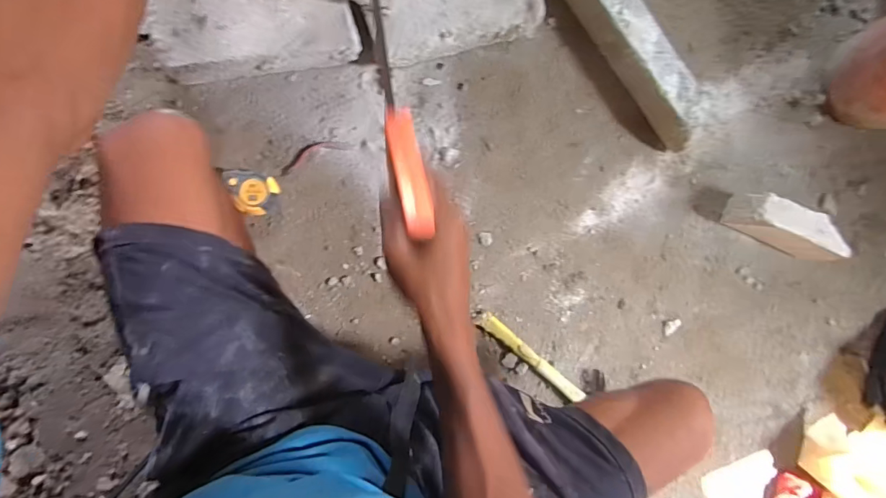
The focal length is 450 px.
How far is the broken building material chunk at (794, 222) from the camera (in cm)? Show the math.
Edges: (726, 203), (852, 252)
Physical size ≈ 22.9 cm
Size in the image = sqrt((852 - 726)^2 + (252 - 203)^2) = 135 px
Distance from the camera = focal length * physical size / size in the image = 450 * 22.9 / 135 = 76.3 cm
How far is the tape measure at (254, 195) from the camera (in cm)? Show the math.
Edges: (227, 188), (281, 188)
Physical size ≈ 8.0 cm
Size in the image = 281 - 227 = 54 px
Distance from the camera = focal length * physical size / size in the image = 450 * 8.0 / 54 = 66.7 cm
